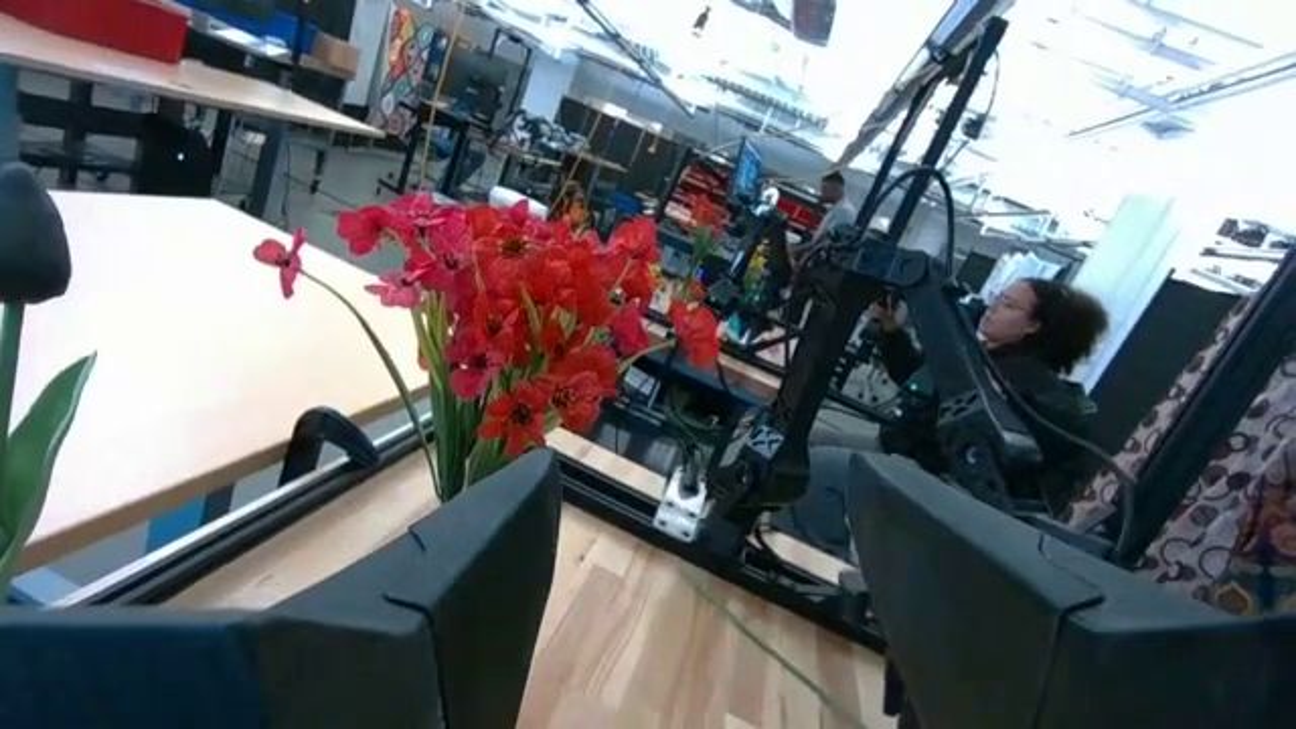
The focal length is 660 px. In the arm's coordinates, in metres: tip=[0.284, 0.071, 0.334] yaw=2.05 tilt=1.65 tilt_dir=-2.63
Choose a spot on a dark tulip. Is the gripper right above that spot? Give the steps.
Dark tulip: at (33, 239)
Going straight down, the gripper lands: below the image
Gap right in the image ≈ -0.205 m
Gap up in the image ≈ 0.107 m
Image right, in the arm's axes = (cos(yaw), sin(yaw)) = (cos(2.05), sin(2.05)) = (-0.461, 0.887)
Image up, in the arm's axes = (-sin(yaw), cos(yaw)) = (-0.887, -0.461)
Move = gap right × image right + gap up × image up = -0.205 × (-0.461, 0.887) + 0.107 × (-0.887, -0.461) = (0.000, -0.231) m
Goal = tip + move = (0.284, 0.071) + (0.000, -0.231) = (0.284, -0.160) m
Distance to move = √(0.000² + (-0.231)²) = 0.231 m
Lined up (within 0.02 m)? 0.231 ≥ 0.02, so no
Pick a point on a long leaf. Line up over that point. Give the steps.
Long leaf: at (37, 436)
Going straight down, the gripper lands: below the image
Gap right in the image ≈ -0.195 m
Gap up in the image ≈ 0.106 m
Image right, in the arm's axes = (cos(yaw), sin(yaw)) = (cos(2.05), sin(2.05)) = (-0.461, 0.887)
Image up, in the arm's axes = (-sin(yaw), cos(yaw)) = (-0.887, -0.461)
Move = gap right × image right + gap up × image up = -0.195 × (-0.461, 0.887) + 0.106 × (-0.887, -0.461) = (-0.004, -0.222) m
Goal = tip + move = (0.284, 0.071) + (-0.004, -0.222) = (0.280, -0.151) m
Distance to move = √((-0.004)² + (-0.222)²) = 0.222 m
Lined up to begin with (within 0.02 m)? 0.222 ≥ 0.02, so no
